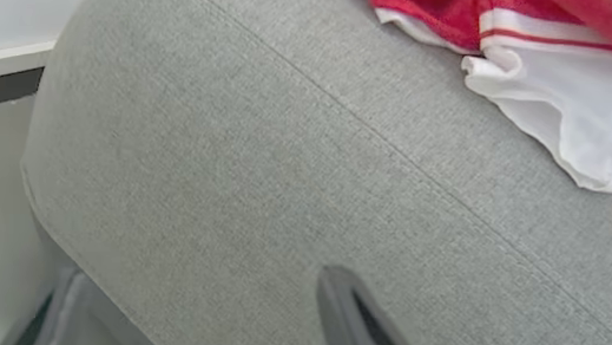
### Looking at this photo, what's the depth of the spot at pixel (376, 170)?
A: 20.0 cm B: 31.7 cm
B: 31.7 cm

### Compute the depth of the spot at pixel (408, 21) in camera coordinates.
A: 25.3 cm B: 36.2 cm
B: 36.2 cm

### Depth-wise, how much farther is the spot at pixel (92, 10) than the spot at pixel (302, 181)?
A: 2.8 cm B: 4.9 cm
B: 4.9 cm

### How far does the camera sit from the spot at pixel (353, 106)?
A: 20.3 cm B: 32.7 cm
B: 32.7 cm

